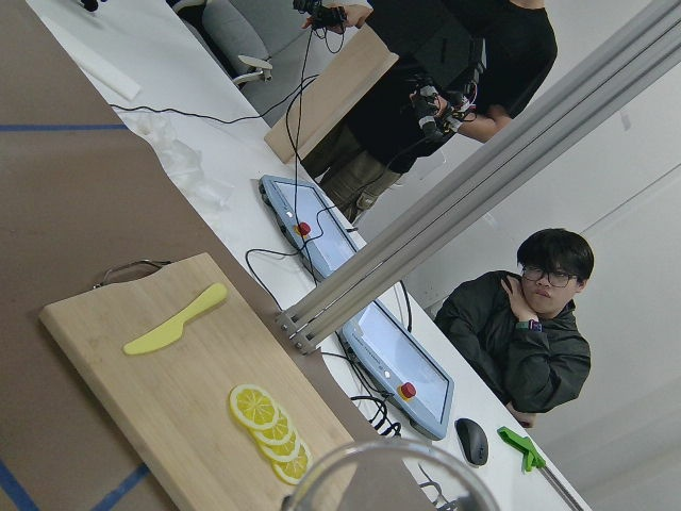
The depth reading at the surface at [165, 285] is 56.3 centimetres.
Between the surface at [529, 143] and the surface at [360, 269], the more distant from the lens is the surface at [360, 269].
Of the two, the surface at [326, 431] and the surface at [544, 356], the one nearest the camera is the surface at [326, 431].
